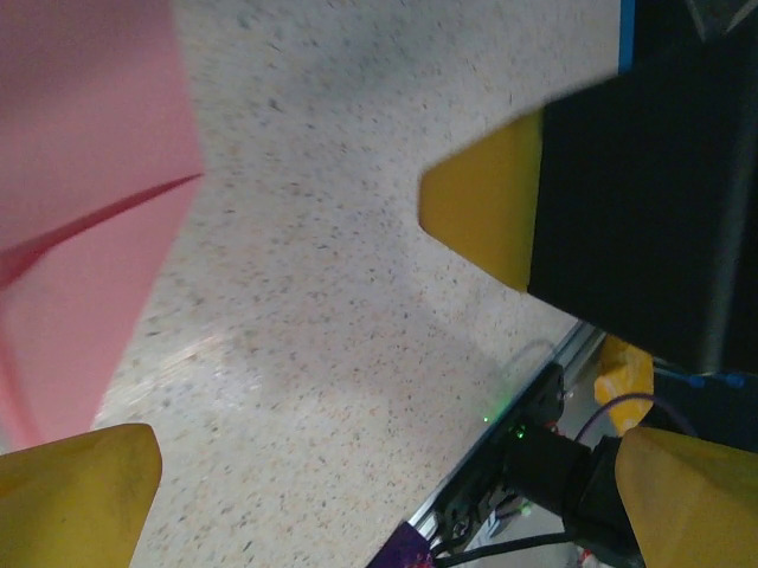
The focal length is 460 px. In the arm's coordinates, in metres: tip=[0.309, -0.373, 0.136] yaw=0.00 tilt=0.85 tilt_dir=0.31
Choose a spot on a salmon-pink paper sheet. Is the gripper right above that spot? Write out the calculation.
Salmon-pink paper sheet: at (101, 165)
Spot straight below the gripper: (152, 321)
Error right in the picture ~ -0.010 m
Error up in the picture ~ 0.058 m
Picture right, in the arm's axes = (cos(yaw), sin(yaw)) = (cos(0.00), sin(0.00)) = (1.000, 0.000)
Picture up, in the arm's axes = (-sin(yaw), cos(yaw)) = (0.000, 1.000)
Move = error right * picture right + error up * picture up = -0.010 * (1.000, 0.000) + 0.058 * (0.000, 1.000) = (-0.010, 0.058) m
Target = tip + move = (0.309, -0.373) + (-0.010, 0.058) = (0.299, -0.315) m
Length of the move = sqrt((-0.010)**2 + 0.058**2) = 0.059 m
Lined up (within 0.02 m)? 0.059 >= 0.02, so no
